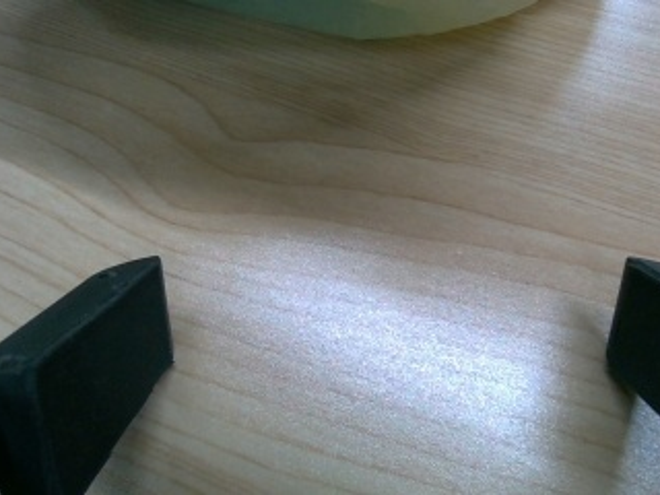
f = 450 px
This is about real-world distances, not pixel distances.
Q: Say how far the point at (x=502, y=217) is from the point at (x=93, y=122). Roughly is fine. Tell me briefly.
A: Close to 12 cm.
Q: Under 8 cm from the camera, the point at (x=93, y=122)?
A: No
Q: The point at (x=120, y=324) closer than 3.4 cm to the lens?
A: No
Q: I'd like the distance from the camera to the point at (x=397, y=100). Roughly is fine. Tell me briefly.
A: 13 cm from the camera.
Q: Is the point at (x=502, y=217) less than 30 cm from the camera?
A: Yes
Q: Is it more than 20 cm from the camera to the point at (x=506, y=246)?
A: No
